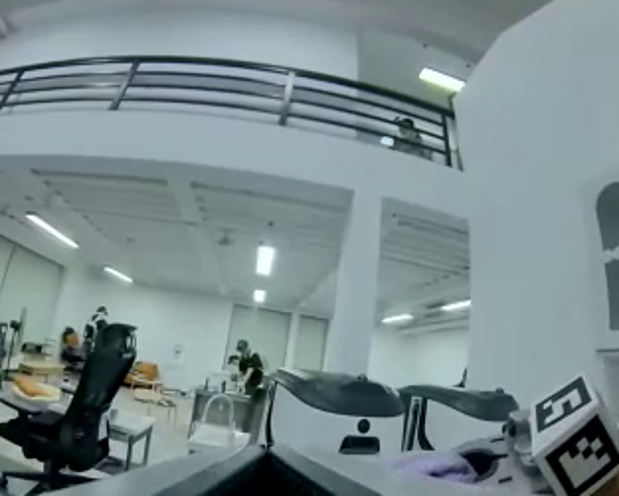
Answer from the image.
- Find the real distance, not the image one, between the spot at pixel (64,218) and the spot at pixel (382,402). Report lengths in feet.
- 16.9 ft
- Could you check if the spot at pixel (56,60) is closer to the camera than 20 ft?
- yes
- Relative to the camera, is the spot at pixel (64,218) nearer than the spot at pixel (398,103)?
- no
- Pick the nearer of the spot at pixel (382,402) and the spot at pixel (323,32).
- the spot at pixel (382,402)
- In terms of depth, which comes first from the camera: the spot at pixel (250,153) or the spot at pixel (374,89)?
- the spot at pixel (250,153)
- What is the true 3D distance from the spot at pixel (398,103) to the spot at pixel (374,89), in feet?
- 0.9 ft
